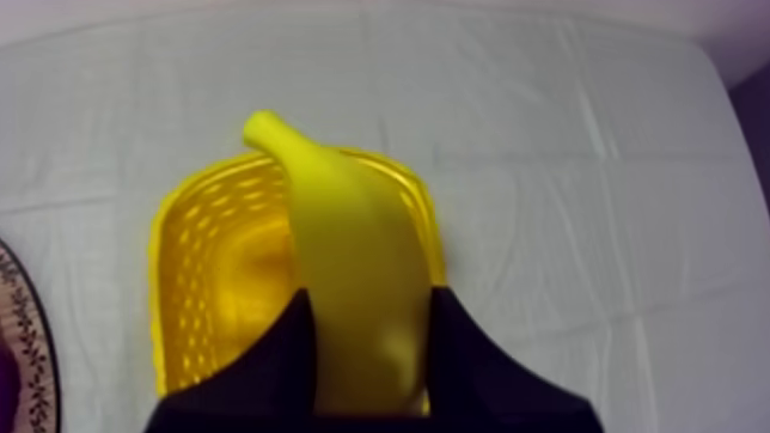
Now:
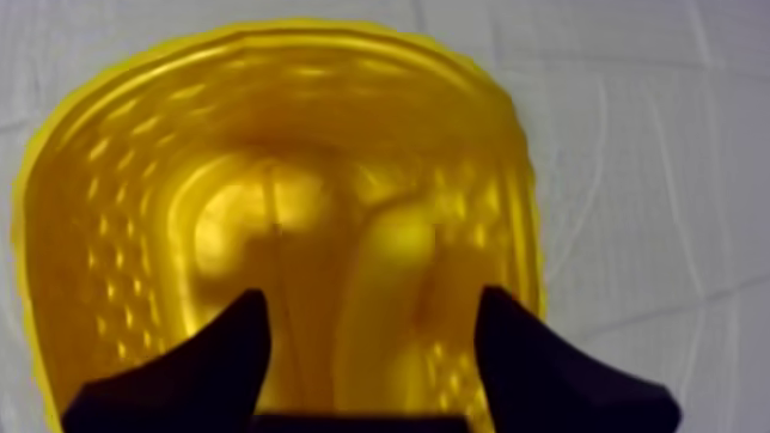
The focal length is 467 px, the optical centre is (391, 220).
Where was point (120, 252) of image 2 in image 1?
[193, 281]
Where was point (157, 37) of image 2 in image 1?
[211, 148]
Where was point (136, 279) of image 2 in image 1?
[201, 300]
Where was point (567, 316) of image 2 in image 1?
[492, 336]
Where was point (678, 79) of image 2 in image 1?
[575, 166]
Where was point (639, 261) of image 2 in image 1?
[547, 298]
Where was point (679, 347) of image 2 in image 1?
[591, 362]
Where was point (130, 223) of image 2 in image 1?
[199, 264]
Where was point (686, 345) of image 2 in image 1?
[597, 360]
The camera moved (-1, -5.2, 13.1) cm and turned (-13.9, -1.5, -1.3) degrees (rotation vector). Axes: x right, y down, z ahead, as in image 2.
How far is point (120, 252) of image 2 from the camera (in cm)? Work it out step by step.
In image 1: (193, 281)
Lens distortion: too large to triangulate
Estimated depth ≈ 18.8 cm
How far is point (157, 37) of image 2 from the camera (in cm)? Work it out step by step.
In image 1: (211, 148)
Lens distortion: too large to triangulate
Estimated depth ≈ 22.9 cm
